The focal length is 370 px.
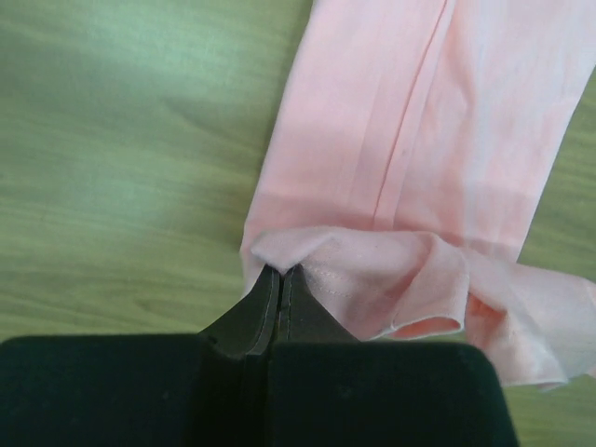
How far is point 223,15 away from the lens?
0.674ft

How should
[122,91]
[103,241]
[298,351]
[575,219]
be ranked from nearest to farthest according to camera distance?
[298,351]
[122,91]
[103,241]
[575,219]

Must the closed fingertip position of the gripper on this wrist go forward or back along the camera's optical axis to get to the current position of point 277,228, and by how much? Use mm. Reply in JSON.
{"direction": "forward", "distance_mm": 93}

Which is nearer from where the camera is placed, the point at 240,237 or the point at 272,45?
the point at 272,45

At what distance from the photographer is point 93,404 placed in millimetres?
30

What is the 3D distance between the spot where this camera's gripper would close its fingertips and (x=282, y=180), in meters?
0.10

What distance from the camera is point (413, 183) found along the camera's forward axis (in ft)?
0.81

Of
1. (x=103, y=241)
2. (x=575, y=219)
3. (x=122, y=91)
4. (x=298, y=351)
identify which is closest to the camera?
(x=298, y=351)

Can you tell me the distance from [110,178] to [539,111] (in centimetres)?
28.7

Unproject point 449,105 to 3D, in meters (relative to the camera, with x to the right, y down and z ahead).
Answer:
(0.096, -0.079, 0.233)

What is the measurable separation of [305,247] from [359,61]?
0.14 metres

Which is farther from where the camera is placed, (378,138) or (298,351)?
(378,138)

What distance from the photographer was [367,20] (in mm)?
213

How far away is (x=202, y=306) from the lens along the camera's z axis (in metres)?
0.26

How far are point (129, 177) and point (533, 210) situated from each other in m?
0.28

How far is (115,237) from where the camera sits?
236 millimetres

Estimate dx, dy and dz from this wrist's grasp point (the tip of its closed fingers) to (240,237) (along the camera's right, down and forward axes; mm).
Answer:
(-34, -12, 99)

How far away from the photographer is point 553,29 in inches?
8.98

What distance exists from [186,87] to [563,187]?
0.28 meters

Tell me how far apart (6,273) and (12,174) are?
66 mm

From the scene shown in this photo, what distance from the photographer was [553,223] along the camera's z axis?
0.28 m

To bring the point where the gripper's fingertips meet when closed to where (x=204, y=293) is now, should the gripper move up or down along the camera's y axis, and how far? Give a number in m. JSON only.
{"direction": "down", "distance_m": 0.028}

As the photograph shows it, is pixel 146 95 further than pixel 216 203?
No

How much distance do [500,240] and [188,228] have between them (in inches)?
8.90

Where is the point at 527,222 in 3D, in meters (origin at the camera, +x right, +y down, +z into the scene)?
(0.171, -0.004, 0.273)

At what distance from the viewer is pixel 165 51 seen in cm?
20.7

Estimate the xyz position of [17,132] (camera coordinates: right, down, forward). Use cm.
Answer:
(-16.4, -5.5, 20.9)
